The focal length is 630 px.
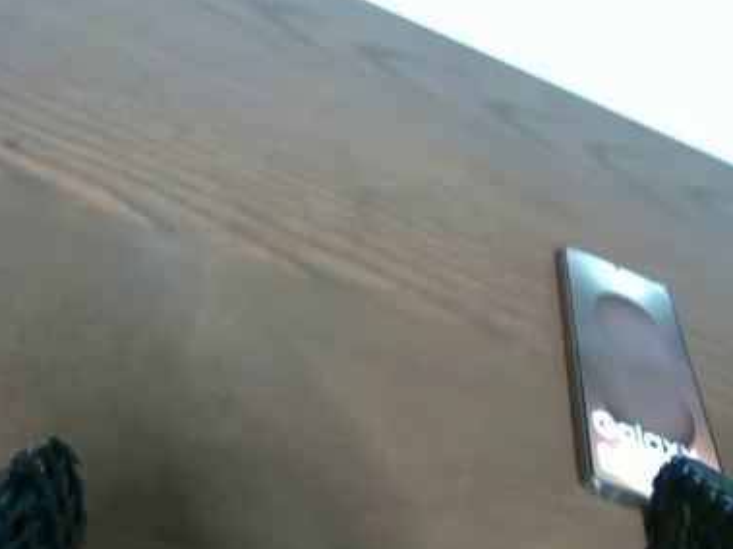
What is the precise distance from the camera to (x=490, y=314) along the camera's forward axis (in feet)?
1.059

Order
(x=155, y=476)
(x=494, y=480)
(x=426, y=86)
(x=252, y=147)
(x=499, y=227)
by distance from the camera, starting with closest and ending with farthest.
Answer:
(x=155, y=476) < (x=494, y=480) < (x=252, y=147) < (x=499, y=227) < (x=426, y=86)

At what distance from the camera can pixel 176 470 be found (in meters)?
0.205

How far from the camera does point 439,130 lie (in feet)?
1.412

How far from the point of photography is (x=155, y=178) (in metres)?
0.292

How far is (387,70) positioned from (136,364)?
0.314 metres

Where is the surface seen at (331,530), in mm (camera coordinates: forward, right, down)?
(212, -12, 87)

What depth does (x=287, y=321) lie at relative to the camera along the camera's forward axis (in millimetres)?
265

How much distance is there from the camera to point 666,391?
1.054 feet

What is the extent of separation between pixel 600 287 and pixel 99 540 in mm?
287

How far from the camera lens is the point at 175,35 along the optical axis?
1.243 feet

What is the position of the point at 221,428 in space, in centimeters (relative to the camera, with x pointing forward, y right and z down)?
(22.1, -5.1, 5.4)

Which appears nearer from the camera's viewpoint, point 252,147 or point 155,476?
point 155,476

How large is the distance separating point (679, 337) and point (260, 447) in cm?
25.8

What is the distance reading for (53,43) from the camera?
32.8cm

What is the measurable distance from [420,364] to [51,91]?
0.219m

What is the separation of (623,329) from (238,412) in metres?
0.221

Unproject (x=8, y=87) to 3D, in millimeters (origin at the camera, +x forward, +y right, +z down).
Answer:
(293, -168, -87)

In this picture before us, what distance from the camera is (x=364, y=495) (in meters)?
0.226

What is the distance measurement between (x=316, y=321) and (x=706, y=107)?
0.502 metres

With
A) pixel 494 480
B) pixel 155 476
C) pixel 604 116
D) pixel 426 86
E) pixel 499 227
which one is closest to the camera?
pixel 155 476

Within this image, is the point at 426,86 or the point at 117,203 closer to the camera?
the point at 117,203

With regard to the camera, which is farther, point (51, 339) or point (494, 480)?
point (494, 480)
